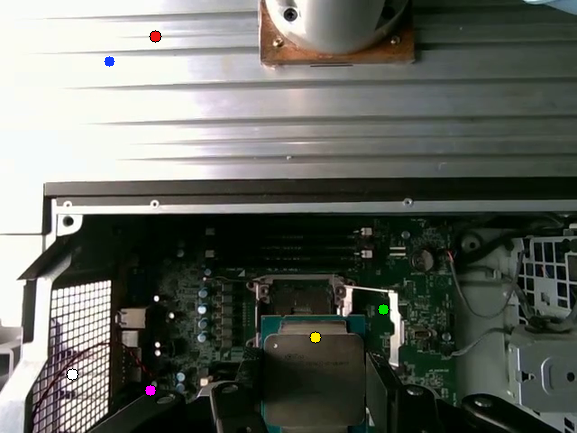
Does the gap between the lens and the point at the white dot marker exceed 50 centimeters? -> no
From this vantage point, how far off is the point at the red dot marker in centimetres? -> 38.2
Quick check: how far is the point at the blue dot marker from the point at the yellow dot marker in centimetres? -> 38.1
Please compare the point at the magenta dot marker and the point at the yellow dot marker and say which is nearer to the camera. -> point at the yellow dot marker
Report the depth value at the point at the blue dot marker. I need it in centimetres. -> 38.1
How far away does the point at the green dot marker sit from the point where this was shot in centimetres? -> 33.1
